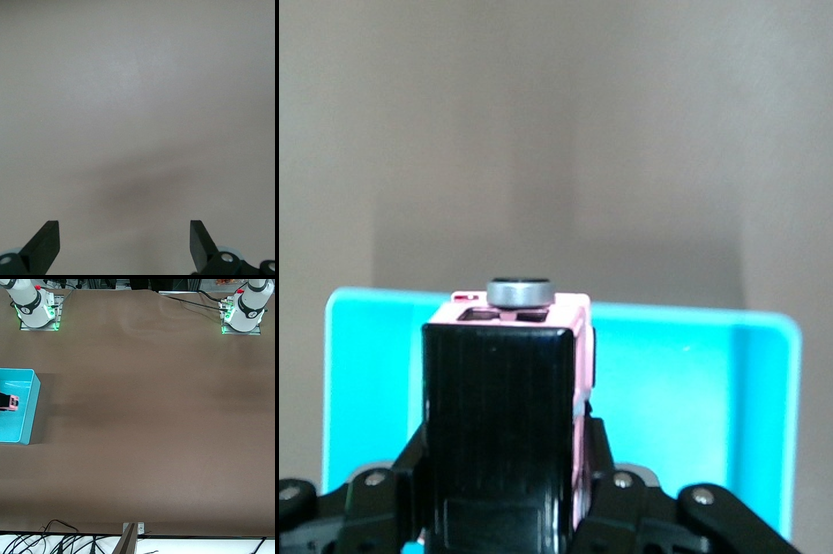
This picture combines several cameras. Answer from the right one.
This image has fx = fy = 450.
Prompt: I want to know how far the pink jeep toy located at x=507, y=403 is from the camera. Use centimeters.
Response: 11.7

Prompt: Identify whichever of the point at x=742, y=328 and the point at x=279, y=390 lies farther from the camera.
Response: point at x=279, y=390

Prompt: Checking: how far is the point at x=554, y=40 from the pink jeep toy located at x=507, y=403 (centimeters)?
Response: 36.2

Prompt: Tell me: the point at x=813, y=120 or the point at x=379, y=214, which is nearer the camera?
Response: point at x=813, y=120

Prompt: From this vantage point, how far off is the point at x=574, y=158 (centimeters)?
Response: 38.6

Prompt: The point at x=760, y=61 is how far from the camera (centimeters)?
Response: 35.0

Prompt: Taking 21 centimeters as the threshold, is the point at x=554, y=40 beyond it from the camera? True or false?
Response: true

